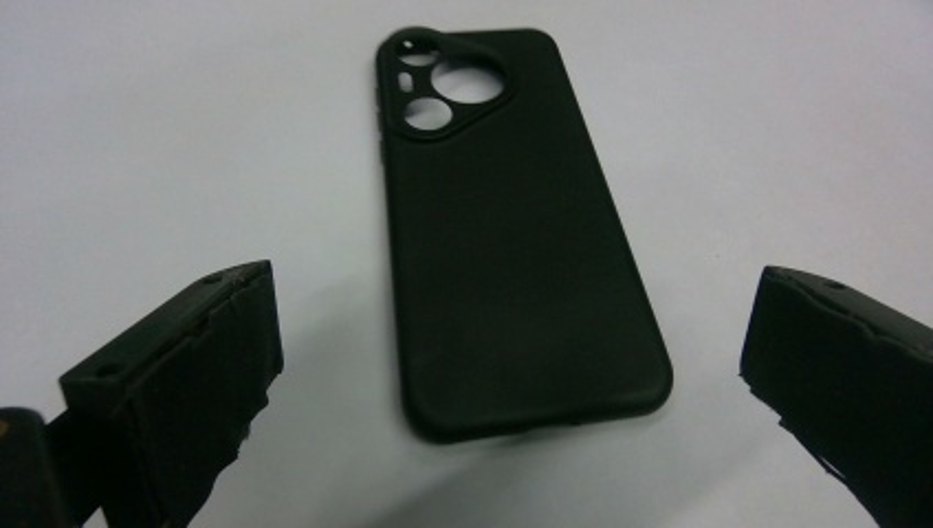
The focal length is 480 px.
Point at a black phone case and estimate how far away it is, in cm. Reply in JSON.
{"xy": [533, 350], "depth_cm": 13.5}
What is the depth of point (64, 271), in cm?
15.0
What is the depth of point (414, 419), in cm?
12.8
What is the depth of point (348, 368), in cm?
14.0
